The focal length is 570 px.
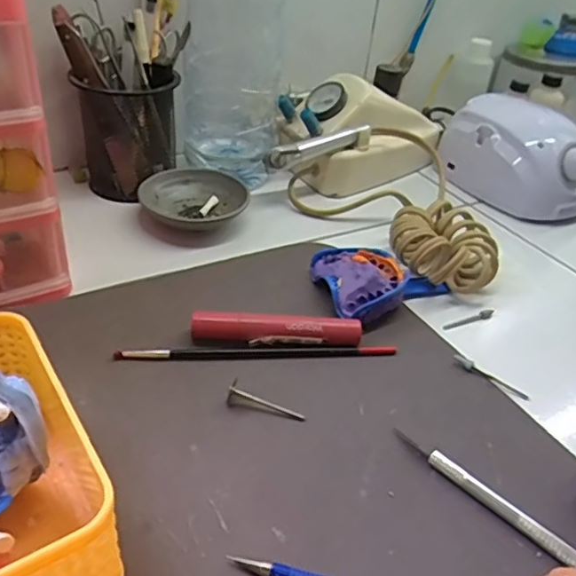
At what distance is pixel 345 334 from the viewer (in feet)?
1.174

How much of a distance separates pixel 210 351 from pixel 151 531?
4.66 inches

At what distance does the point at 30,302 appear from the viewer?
0.374 meters

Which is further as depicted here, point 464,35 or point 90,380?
point 464,35

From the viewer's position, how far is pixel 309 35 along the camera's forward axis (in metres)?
0.583

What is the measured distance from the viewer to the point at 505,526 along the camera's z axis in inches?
10.75

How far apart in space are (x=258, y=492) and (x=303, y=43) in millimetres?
469

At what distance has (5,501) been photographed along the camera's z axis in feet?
0.745

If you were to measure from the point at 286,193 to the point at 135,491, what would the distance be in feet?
1.036

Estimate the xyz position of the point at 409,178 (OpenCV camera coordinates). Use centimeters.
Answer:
(13.3, -11.9, 61.9)

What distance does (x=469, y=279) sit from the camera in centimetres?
44.1

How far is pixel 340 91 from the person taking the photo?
0.537 meters

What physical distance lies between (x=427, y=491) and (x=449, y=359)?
10.2 centimetres

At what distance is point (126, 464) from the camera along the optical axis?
282 millimetres

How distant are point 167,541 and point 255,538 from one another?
0.039 m

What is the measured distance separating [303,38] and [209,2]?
0.162 meters

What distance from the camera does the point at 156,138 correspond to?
485mm

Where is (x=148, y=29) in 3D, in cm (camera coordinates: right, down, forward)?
(-11.1, -20.7, 45.4)

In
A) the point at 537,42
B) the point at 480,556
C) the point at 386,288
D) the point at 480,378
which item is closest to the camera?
the point at 480,556

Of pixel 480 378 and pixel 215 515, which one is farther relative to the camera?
pixel 480 378

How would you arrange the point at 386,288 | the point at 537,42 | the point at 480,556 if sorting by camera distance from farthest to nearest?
the point at 537,42 → the point at 386,288 → the point at 480,556

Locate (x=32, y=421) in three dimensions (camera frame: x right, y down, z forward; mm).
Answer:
(-101, 53, 225)
